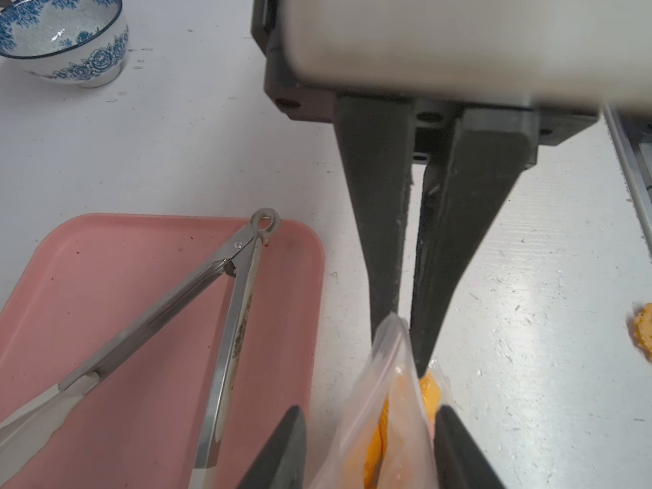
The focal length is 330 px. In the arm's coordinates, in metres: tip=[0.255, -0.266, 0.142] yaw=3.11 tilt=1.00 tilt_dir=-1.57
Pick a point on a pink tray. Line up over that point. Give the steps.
Pink tray: pixel (108, 263)
Going straight down, the gripper lands at: (366, 425)
Offset right in the image ≈ -0.198 m
Offset up in the image ≈ 0.104 m
Image right, in the arm's axes = (cos(yaw), sin(yaw)) = (cos(3.11), sin(3.11)) = (-1.000, 0.032)
Image up, in the arm's axes = (-sin(yaw), cos(yaw)) = (-0.032, -1.000)
Move = offset right × image right + offset up × image up = -0.198 × (-1.000, 0.032) + 0.104 × (-0.032, -1.000) = (0.195, -0.110) m
Goal = tip + move = (0.255, -0.266) + (0.195, -0.110) = (0.450, -0.376) m
Length of the move = √(0.195² + (-0.110)²) = 0.224 m
Lined up already (within 0.02 m)? 0.224 ≥ 0.02, so no
